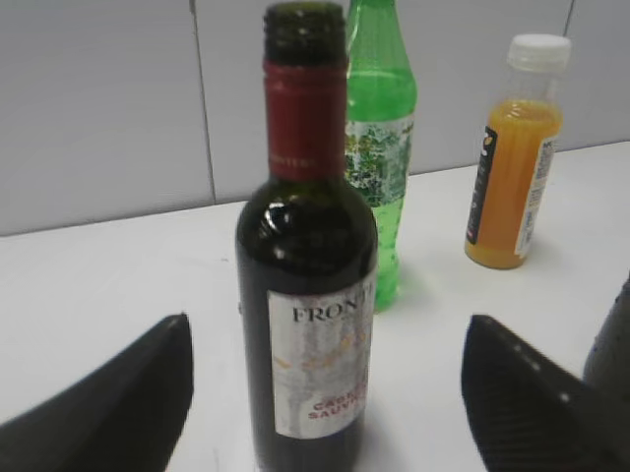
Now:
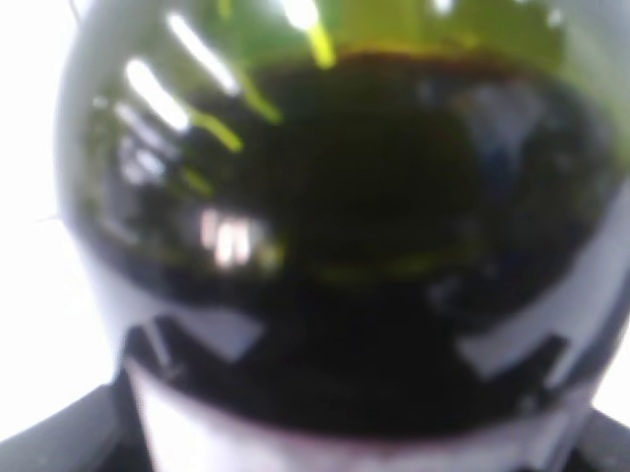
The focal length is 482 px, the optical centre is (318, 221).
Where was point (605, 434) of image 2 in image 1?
on the gripper
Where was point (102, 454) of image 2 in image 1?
on the gripper
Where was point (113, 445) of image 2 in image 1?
on the gripper
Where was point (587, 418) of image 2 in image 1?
on the gripper
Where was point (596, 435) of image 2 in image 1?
on the gripper
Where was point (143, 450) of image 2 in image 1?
on the gripper
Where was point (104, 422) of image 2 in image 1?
on the gripper
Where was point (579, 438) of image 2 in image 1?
on the gripper
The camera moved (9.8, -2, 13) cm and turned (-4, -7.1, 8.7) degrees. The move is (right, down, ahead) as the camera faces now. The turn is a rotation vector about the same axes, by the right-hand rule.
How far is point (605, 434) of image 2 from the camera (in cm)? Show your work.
Match in image 1: it moves with the camera, so can't triangulate
Estimated depth: about 7.1 cm
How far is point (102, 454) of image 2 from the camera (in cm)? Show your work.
Match in image 1: it moves with the camera, so can't triangulate
Estimated depth: about 6.4 cm
